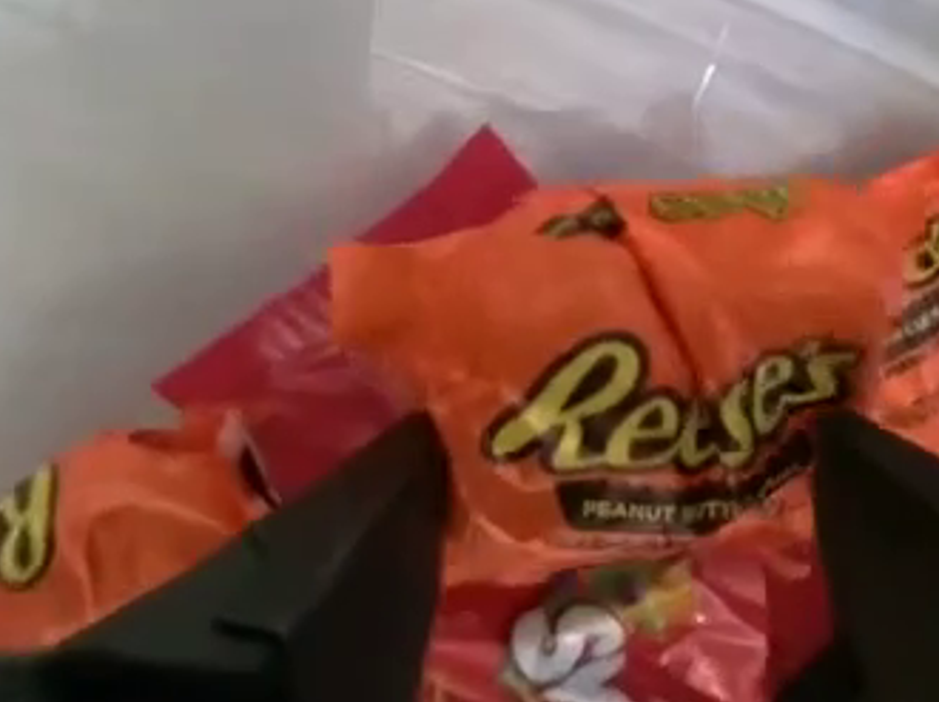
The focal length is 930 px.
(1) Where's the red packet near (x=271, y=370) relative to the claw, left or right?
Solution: Left.
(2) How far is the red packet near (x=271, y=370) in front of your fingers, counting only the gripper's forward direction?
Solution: 0.5 centimeters.
